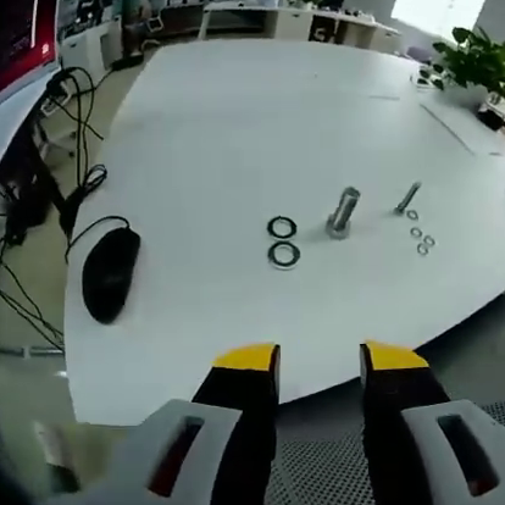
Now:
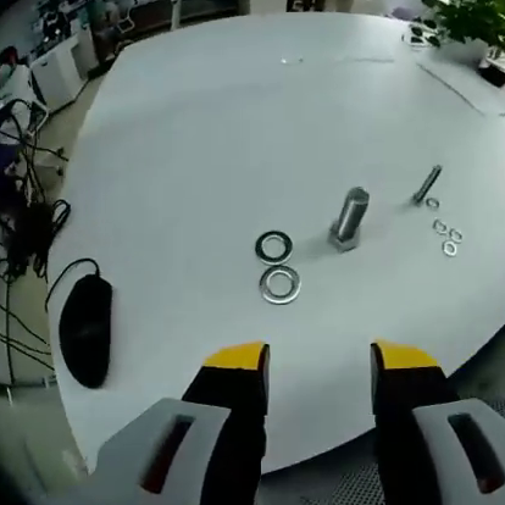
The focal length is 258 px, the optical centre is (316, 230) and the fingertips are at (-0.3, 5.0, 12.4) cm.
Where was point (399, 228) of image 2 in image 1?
[383, 229]
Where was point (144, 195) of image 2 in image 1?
[176, 175]
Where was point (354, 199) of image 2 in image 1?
[348, 194]
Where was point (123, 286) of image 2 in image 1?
[150, 241]
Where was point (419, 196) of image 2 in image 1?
[400, 207]
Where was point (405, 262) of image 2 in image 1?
[385, 255]
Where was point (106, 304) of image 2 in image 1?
[133, 252]
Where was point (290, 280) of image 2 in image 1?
[293, 253]
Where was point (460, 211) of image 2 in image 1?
[436, 223]
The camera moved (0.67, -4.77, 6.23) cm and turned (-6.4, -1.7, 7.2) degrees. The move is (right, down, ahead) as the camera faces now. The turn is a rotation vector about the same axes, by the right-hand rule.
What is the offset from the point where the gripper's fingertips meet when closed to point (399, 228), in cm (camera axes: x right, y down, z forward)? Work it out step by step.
Match in image 1: (383, 229)
Lens distortion: small
Corrected for the turn = (383, 229) rotated by (6.4, 1.7, -7.2) degrees = (389, 191)
Parallax in y = 191 - 228 = -37 px
Pixels from centre = 191 - 230 = -39 px
Depth = (focal length * move down - pixels from centre * move ahead) / parallax = (258 * (-4.77) - (-39) * 6.23) / (-37) = (-1230.66 - (-242.97)) / (-37) = -987.69 / (-37) = 26.7 cm
Right of the camera: about 8.9 cm
Down from the camera: about -0.2 cm
Offset = (right, down, depth) - fingertips = (8.9, -0.2, 26.7) - (-0.3, 5.0, 12.4) = (9.2, -5.2, 14.3) cm
Between the fingers? no
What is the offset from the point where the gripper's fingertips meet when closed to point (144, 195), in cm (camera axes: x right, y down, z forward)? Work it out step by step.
Match in image 1: (176, 175)
Lens distortion: too large to triangulate
Depth by eye: about 25.7 cm
Right of the camera: about -20.6 cm
Down from the camera: about -4.2 cm
Offset = (right, down, depth) - fingertips = (-20.6, -4.2, 25.7) - (-0.3, 5.0, 12.4) = (-20.3, -9.2, 13.3) cm
Between the fingers? no
